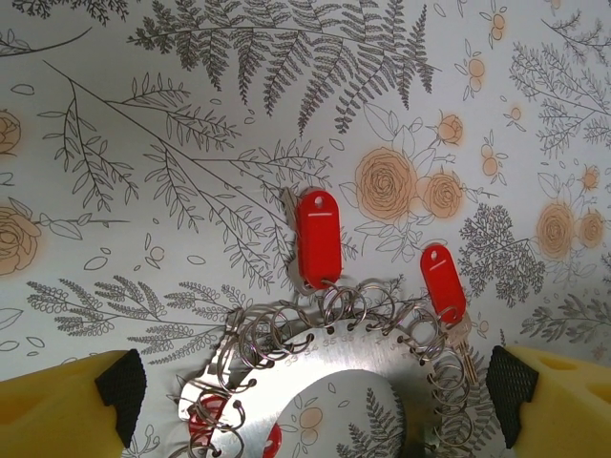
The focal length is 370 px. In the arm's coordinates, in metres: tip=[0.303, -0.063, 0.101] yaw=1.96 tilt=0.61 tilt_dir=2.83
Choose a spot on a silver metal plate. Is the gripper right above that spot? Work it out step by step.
Silver metal plate: at (359, 348)
Spot straight below the gripper: (237, 304)
Gap right in the image ≈ 0.065 m
Gap up in the image ≈ -0.030 m
Image right, in the arm's axes = (cos(yaw), sin(yaw)) = (cos(1.96), sin(1.96)) = (-0.379, 0.925)
Image up, in the arm's axes = (-sin(yaw), cos(yaw)) = (-0.925, -0.379)
Move = gap right × image right + gap up × image up = 0.065 × (-0.379, 0.925) + (-0.030) × (-0.925, -0.379) = (0.003, 0.071) m
Target = tip + move = (0.303, -0.063) + (0.003, 0.071) = (0.306, 0.008) m
Distance to move = √(0.003² + 0.071²) = 0.071 m
Lined up (within 0.02 m)? 0.071 ≥ 0.02, so no
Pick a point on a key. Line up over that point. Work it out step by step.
Key: at (456, 331)
Spot straight below the gripper: (237, 304)
Gap right in the image ≈ 0.133 m
Gap up in the image ≈ -0.029 m
Image right, in the arm's axes = (cos(yaw), sin(yaw)) = (cos(1.96), sin(1.96)) = (-0.379, 0.925)
Image up, in the arm's axes = (-sin(yaw), cos(yaw)) = (-0.925, -0.379)
Move = gap right × image right + gap up × image up = 0.133 × (-0.379, 0.925) + (-0.029) × (-0.925, -0.379) = (-0.024, 0.134) m
Target = tip + move = (0.303, -0.063) + (-0.024, 0.134) = (0.279, 0.071) m
Distance to move = √((-0.024)² + 0.134²) = 0.136 m
Lined up to begin with (within 0.02 m)? 0.136 ≥ 0.02, so no
